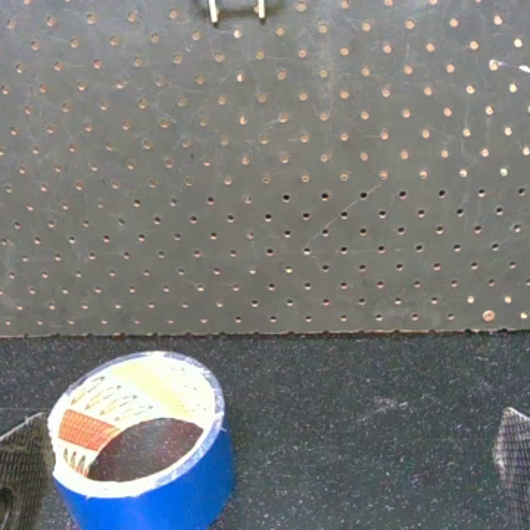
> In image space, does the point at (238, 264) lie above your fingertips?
yes
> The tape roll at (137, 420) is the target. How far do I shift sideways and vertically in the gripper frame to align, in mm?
86 left, 148 down
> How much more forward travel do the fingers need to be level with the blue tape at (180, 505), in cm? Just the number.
6.6
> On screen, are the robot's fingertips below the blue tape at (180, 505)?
no
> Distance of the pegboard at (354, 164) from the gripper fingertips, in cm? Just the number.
24.1
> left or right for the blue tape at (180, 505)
left
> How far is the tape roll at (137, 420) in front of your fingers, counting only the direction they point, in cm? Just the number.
14.1
